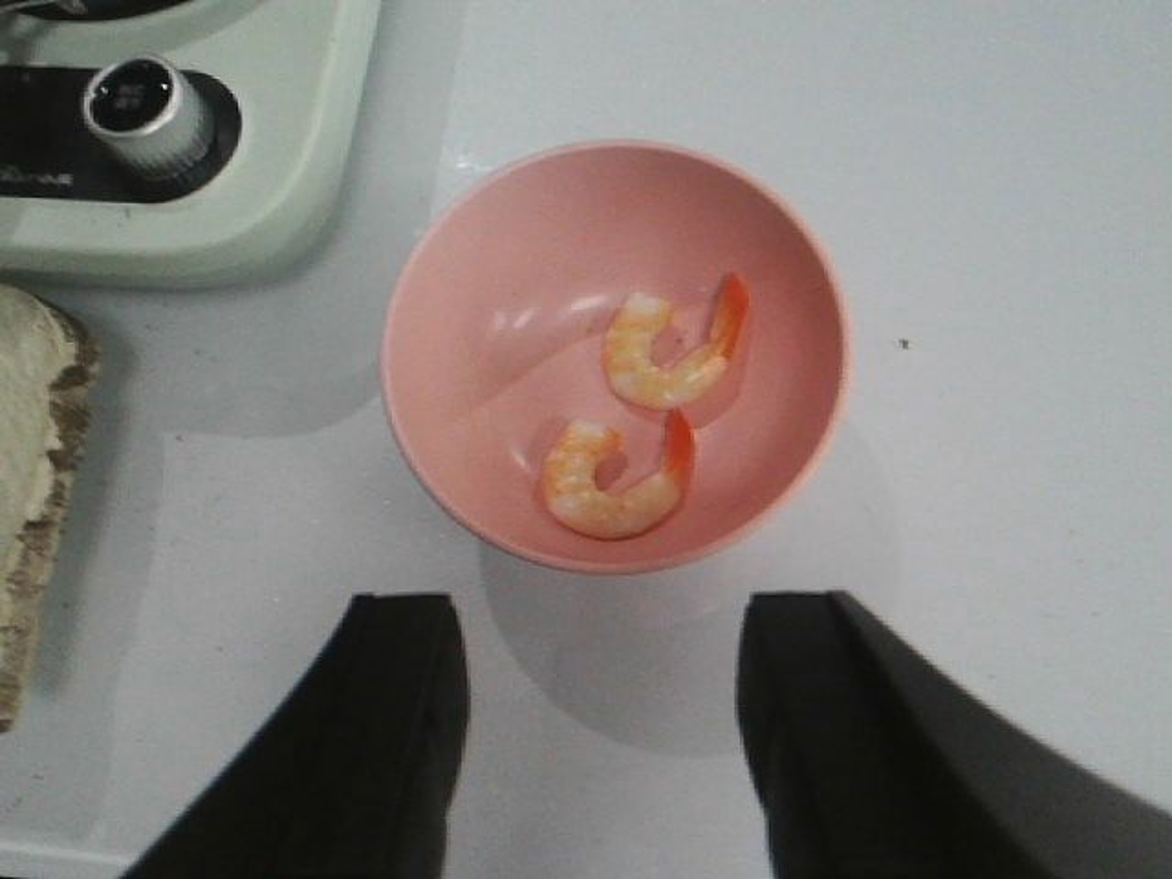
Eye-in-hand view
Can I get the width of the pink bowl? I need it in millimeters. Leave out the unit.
133
